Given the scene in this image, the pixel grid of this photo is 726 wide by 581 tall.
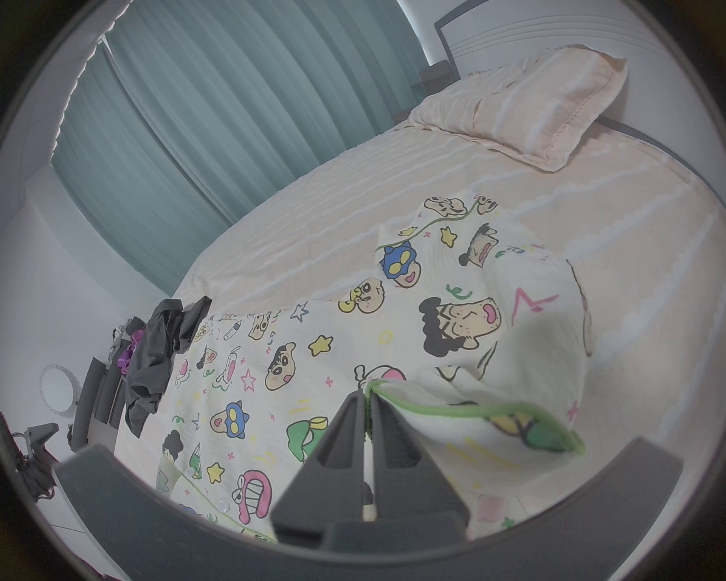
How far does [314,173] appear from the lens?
2.642 feet

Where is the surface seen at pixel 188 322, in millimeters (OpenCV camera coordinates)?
(-392, 71, 348)

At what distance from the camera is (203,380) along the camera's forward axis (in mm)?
215

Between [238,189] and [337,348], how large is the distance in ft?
5.152

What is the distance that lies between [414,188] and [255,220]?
0.734 meters

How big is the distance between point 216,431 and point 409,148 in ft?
2.150

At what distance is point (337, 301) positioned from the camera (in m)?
0.183

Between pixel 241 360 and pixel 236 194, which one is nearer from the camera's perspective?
pixel 241 360

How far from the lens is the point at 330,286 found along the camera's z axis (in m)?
0.224

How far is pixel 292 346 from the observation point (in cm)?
18.3

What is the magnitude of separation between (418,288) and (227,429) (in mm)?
247

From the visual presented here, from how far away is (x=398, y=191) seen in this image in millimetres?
299

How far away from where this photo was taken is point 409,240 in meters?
0.190

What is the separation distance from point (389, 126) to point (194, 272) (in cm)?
147.3

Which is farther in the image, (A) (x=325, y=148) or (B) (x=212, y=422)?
(A) (x=325, y=148)

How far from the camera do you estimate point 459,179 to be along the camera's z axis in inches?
9.68

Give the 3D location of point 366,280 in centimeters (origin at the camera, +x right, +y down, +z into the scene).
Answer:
(0.4, -0.9, 18.4)

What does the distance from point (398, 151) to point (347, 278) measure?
444mm

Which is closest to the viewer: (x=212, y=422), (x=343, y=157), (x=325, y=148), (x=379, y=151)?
(x=212, y=422)

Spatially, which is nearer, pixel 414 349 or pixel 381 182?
pixel 414 349

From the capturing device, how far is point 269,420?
0.486 ft

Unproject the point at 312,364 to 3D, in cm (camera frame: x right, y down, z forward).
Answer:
(-4.3, 6.3, 15.9)

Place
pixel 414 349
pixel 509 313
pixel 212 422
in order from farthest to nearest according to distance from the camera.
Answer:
pixel 212 422 → pixel 414 349 → pixel 509 313
